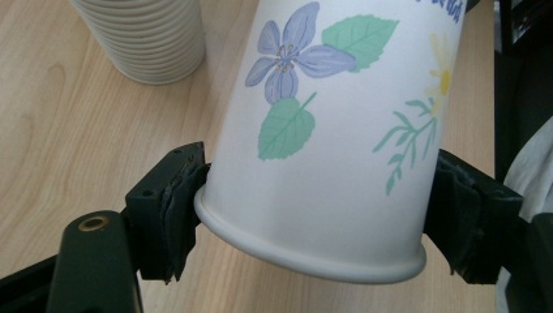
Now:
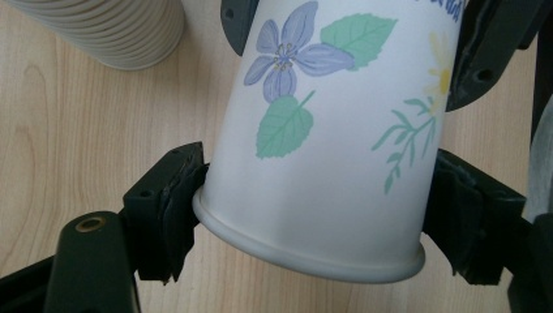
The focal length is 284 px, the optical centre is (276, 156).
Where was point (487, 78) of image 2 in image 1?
moved
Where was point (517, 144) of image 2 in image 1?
hidden
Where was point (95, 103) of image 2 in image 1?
[106, 106]
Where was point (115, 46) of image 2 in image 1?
[143, 55]
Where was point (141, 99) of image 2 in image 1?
[150, 110]
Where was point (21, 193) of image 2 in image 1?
[3, 176]
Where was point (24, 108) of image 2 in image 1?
[36, 99]
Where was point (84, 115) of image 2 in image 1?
[92, 114]
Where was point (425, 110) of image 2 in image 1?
moved
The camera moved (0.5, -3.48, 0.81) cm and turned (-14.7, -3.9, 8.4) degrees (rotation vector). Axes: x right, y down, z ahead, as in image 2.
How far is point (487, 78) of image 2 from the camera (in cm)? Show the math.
Same point in image 1: it moved, so can't triangulate
Depth ≈ 7.2 cm
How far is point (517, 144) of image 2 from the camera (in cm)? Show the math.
Same point in image 1: hidden, so can't triangulate
Depth ≈ 19.9 cm
